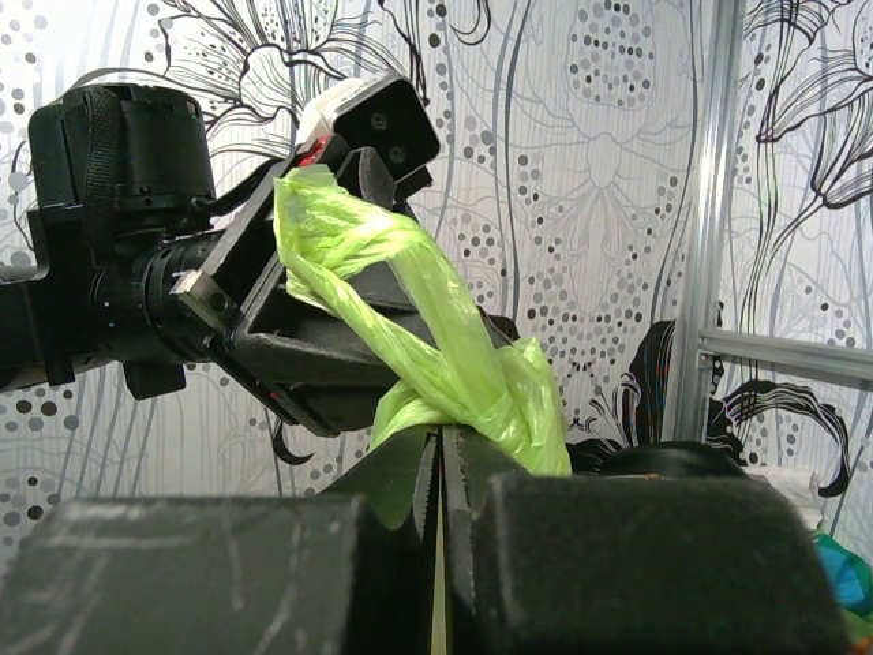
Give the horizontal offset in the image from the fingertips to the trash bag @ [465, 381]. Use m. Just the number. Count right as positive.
+0.006
